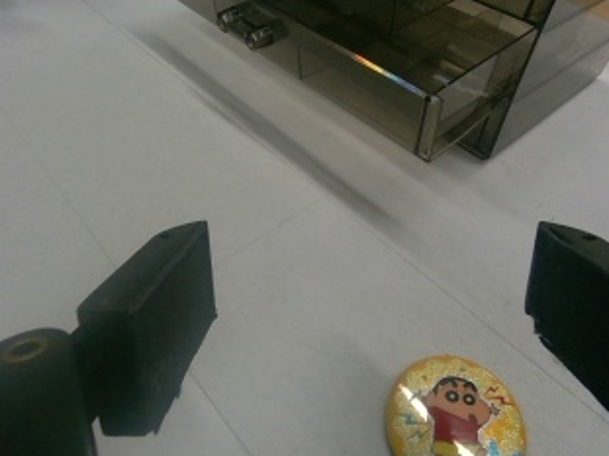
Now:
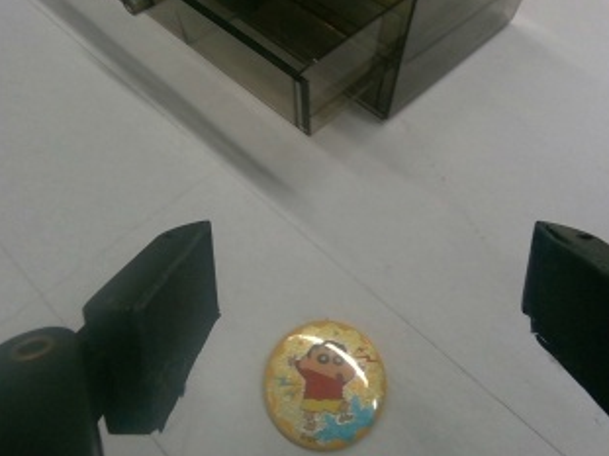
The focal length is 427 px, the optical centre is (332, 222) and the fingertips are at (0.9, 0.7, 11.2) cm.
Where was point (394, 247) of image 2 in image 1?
[511, 284]
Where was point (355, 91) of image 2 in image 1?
[459, 131]
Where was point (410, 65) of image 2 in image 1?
[517, 105]
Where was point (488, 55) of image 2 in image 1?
[579, 107]
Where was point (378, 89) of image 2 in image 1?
[482, 129]
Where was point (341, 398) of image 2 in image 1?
[477, 443]
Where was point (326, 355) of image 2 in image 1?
[455, 392]
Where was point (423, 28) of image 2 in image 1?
[534, 68]
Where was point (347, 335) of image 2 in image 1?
[475, 373]
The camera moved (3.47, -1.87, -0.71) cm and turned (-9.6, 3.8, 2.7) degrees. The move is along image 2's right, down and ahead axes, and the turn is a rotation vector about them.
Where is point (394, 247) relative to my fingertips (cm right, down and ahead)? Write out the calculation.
Match in image 1: (511, 284)
Lens distortion: small
Corrected for the turn = (511, 284) rotated by (9.6, -3.8, -2.7) degrees = (478, 204)
Shift in x = 478 − 394 = 84 px
Pixels from centre = 478 − 332 = 146 px
Depth = (focal length × move right − pixels from centre × move ahead) ÷ shift = (427 × 3.47 − 146 × (-0.71)) ÷ 84 = (1481.69 − (-103.66)) ÷ 84 = 1585.35 ÷ 84 = 18.9 cm
Right of the camera = (x − centre x) × depth ÷ focal length = (394 − 332) × 18.9 ÷ 427 = 2.7 cm
Down from the camera = (y − centre y) × depth ÷ focal length = (247 − 222) × 18.9 ÷ 427 = 1.1 cm
Offset = (right, down, depth) − fingertips = (2.7, 1.1, 18.9) − (0.9, 0.7, 11.2) = (1.8, 0.4, 7.7) cm
If I closed now, would that point be between the fingertips? no
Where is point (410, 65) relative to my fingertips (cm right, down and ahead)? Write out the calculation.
Match in image 1: (517, 105)
Lens distortion: small
Corrected for the turn = (517, 105) rotated by (9.6, -3.8, -2.7) degrees = (487, 19)
Shift in x = 487 − 410 = 77 px
Pixels from centre = 487 − 332 = 155 px
Depth = (focal length × move right − pixels from centre × move ahead) ÷ shift = (427 × 3.47 − 155 × (-0.71)) ÷ 77 = (1481.69 − (-110.05)) ÷ 77 = 1591.74 ÷ 77 = 20.7 cm
Right of the camera = (x − centre x) × depth ÷ focal length = (410 − 332) × 20.7 ÷ 427 = 3.8 cm
Down from the camera = (y − centre y) × depth ÷ focal length = (65 − 222) × 20.7 ÷ 427 = -7.6 cm
Offset = (right, down, depth) − fingertips = (3.8, -7.6, 20.7) − (0.9, 0.7, 11.2) = (2.9, -8.3, 9.5) cm
If I closed now, would that point be between the fingertips? no
